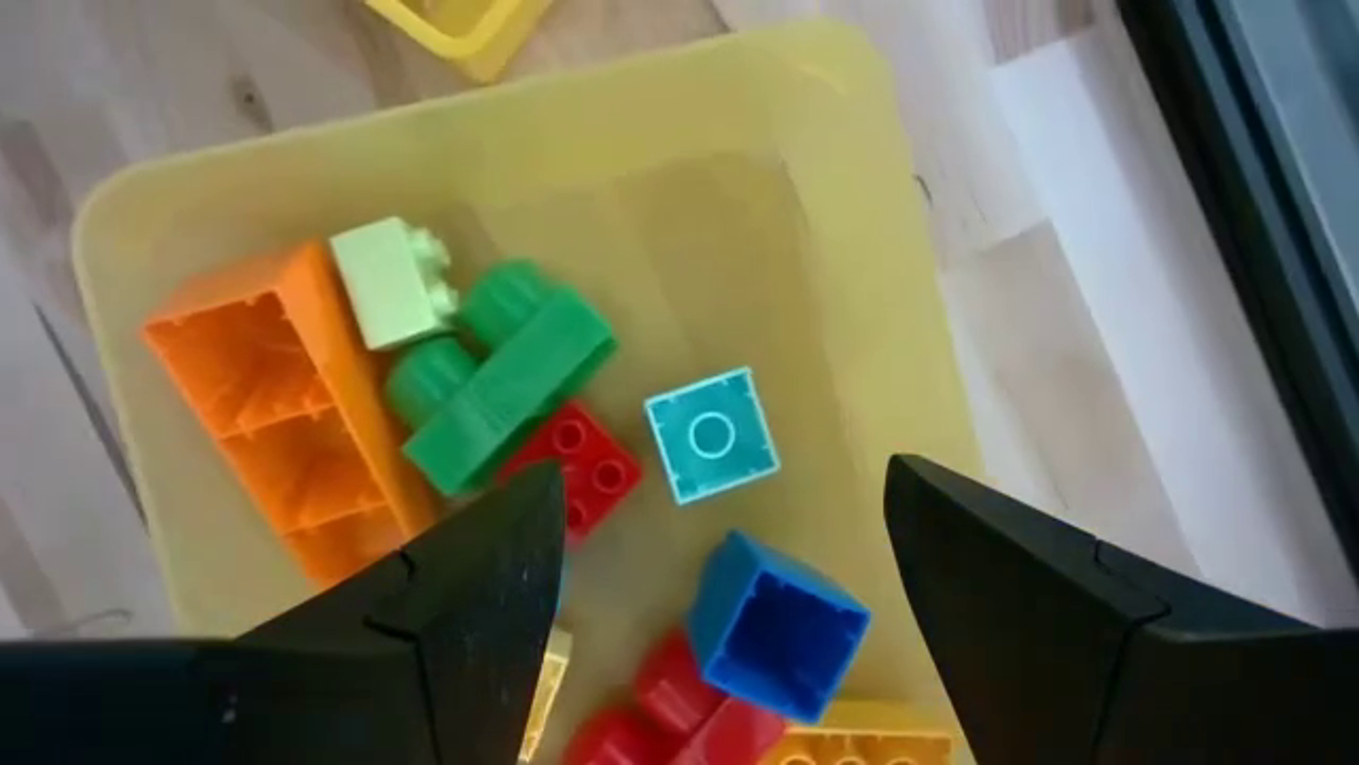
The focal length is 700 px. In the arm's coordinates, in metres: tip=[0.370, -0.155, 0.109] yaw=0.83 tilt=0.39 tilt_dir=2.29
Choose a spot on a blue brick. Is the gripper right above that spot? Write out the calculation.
Blue brick: at (706, 417)
Spot straight below the gripper: (698, 456)
Gap right in the picture ~ 0.002 m
Gap up in the picture ~ 0.011 m
Picture right, in the arm's axes = (cos(yaw), sin(yaw)) = (cos(0.83), sin(0.83)) = (0.675, 0.738)
Picture up, in the arm's axes = (-sin(yaw), cos(yaw)) = (-0.738, 0.675)
Move = gap right * picture right + gap up * picture up = 0.002 * (0.675, 0.738) + 0.011 * (-0.738, 0.675) = (-0.007, 0.009) m
New position = tip + move = (0.370, -0.155) + (-0.007, 0.009) = (0.363, -0.146) m
Length of the move = sqrt((-0.007)**2 + 0.009**2) = 0.011 m
Lined up (within 0.02 m)? 0.011 < 0.02, so yes
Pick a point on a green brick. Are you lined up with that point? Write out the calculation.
Green brick: at (389, 253)
Spot straight below the gripper: (698, 456)
Gap right in the picture ~ -0.082 m
Gap up in the picture ~ 0.055 m
Picture right, in the arm's axes = (cos(yaw), sin(yaw)) = (cos(0.83), sin(0.83)) = (0.675, 0.738)
Picture up, in the arm's axes = (-sin(yaw), cos(yaw)) = (-0.738, 0.675)
Move = gap right * picture right + gap up * picture up = -0.082 * (0.675, 0.738) + 0.055 * (-0.738, 0.675) = (-0.096, -0.023) m
New position = tip + move = (0.370, -0.155) + (-0.096, -0.023) = (0.274, -0.178) m
Length of the move = sqrt((-0.096)**2 + (-0.023)**2) = 0.099 m
Lined up (within 0.02 m)? 0.099 >= 0.02, so no
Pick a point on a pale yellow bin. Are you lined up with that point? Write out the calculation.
Pale yellow bin: at (691, 171)
Spot straight below the gripper: (698, 456)
Gap right in the picture ~ -0.001 m
Gap up in the picture ~ 0.090 m
Picture right, in the arm's axes = (cos(yaw), sin(yaw)) = (cos(0.83), sin(0.83)) = (0.675, 0.738)
Picture up, in the arm's axes = (-sin(yaw), cos(yaw)) = (-0.738, 0.675)
Move = gap right * picture right + gap up * picture up = -0.001 * (0.675, 0.738) + 0.090 * (-0.738, 0.675) = (-0.067, 0.060) m
New position = tip + move = (0.370, -0.155) + (-0.067, 0.060) = (0.303, -0.095) m
Length of the move = sqrt((-0.067)**2 + 0.060**2) = 0.090 m
Lined up (within 0.02 m)? 0.090 >= 0.02, so no
